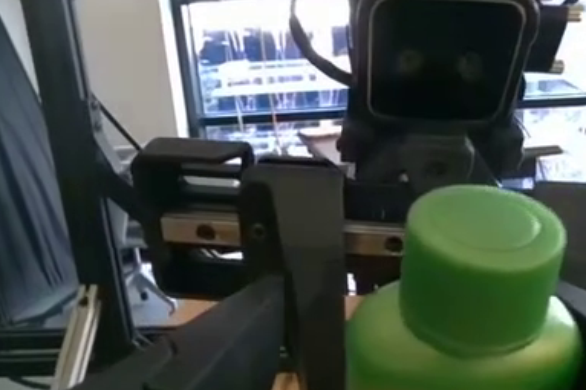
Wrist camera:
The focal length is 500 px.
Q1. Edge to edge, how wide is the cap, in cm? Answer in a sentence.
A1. To fit around the cap, the fingers should spread 2.0 centimeters.

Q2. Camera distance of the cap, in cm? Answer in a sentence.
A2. The camera's distance to the cap comes out to 6.4 centimeters.

